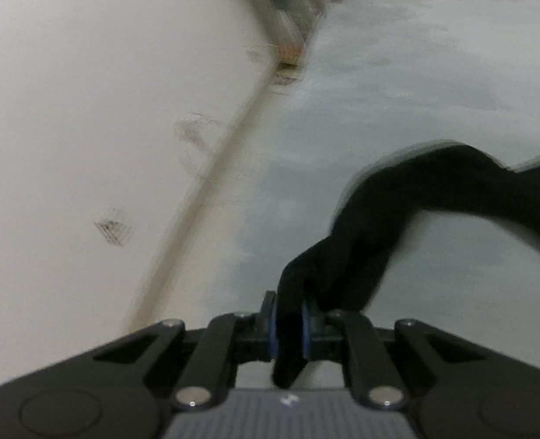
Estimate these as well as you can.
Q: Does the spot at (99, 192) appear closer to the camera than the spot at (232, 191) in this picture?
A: yes
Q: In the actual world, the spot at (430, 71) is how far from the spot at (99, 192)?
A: 0.85 metres
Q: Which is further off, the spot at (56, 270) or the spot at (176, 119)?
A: the spot at (176, 119)
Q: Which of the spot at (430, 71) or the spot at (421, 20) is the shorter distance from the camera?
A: the spot at (430, 71)
